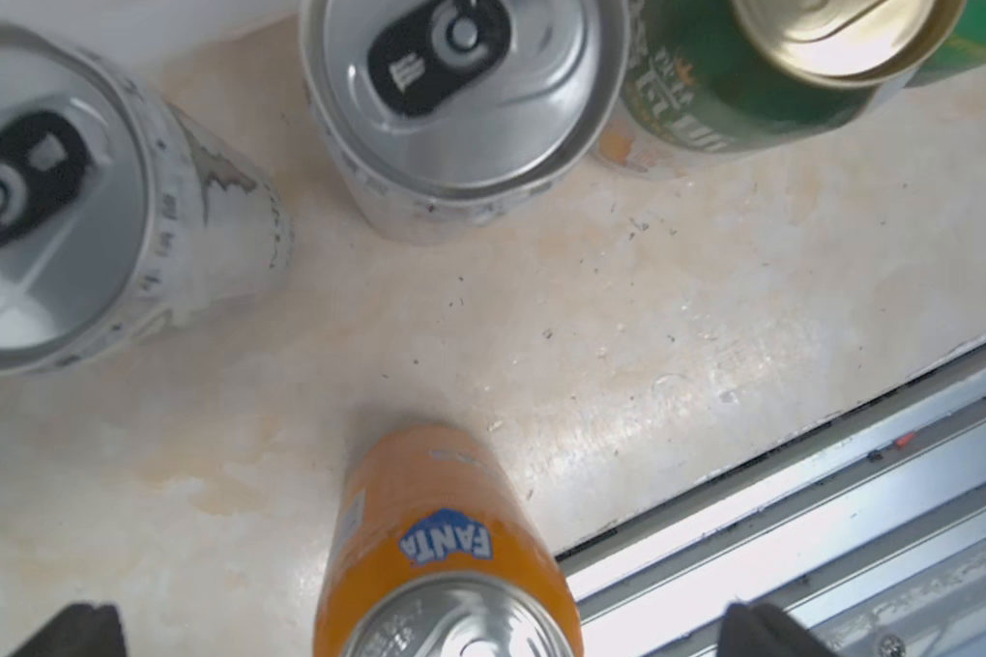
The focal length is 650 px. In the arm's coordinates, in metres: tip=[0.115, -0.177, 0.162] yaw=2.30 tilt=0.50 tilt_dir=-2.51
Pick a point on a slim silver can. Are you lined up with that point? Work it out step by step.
Slim silver can: pixel (41, 217)
Going straight down, the gripper lands at: (377, 400)
Offset right in the image ~ -0.058 m
Offset up in the image ~ 0.056 m
Image right, in the arm's axes = (cos(yaw), sin(yaw)) = (cos(2.30), sin(2.30)) = (-0.666, 0.746)
Image up, in the arm's axes = (-sin(yaw), cos(yaw)) = (-0.746, -0.666)
Move = offset right * image right + offset up * image up = -0.058 * (-0.666, 0.746) + 0.056 * (-0.746, -0.666) = (-0.003, -0.081) m
Goal = tip + move = (0.115, -0.177) + (-0.003, -0.081) = (0.112, -0.258) m
Distance to move = sqrt((-0.003)**2 + (-0.081)**2) = 0.081 m
Lined up (within 0.02 m)? 0.081 >= 0.02, so no
